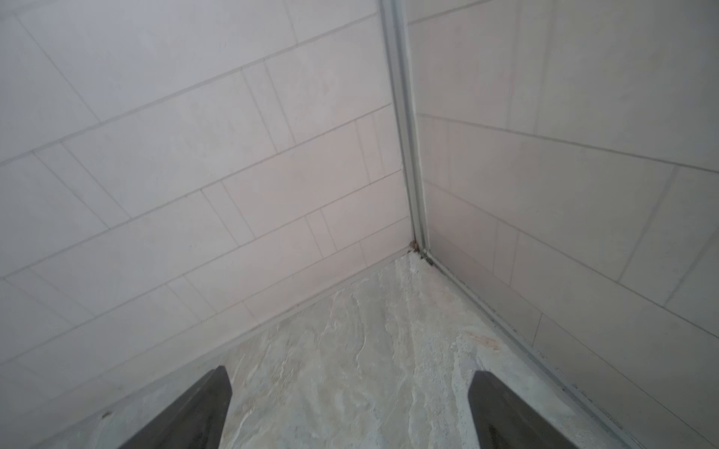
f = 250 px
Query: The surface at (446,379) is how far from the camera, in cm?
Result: 40.3 centimeters
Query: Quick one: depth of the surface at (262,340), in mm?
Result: 558 millimeters
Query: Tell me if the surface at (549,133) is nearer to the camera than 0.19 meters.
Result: no
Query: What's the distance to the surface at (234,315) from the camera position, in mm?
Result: 573 millimeters
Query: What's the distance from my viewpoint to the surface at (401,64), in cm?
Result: 40.9 centimeters
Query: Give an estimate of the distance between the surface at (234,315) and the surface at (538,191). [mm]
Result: 592 millimeters
